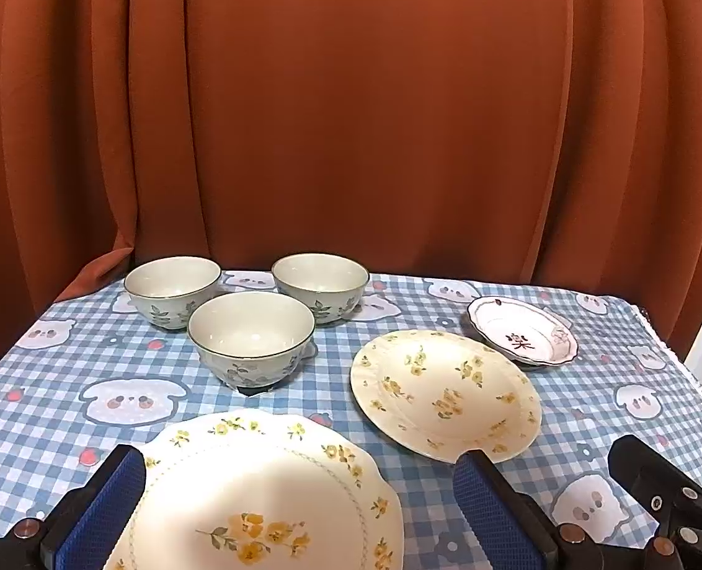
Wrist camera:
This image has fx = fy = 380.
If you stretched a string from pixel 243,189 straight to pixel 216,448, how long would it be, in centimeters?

Just about 41.7 cm.

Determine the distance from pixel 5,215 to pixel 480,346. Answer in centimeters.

Estimated: 74.9 cm.

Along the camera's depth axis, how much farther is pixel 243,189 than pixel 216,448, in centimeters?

Looks like 29.9 cm.

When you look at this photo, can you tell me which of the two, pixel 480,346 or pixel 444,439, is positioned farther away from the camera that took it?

Pixel 480,346 is further.

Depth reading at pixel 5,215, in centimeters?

Roughly 43.2 cm from the viewpoint.

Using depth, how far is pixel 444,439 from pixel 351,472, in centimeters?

That's roughly 9.0 cm.

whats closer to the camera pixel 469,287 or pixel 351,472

I'd say pixel 351,472.

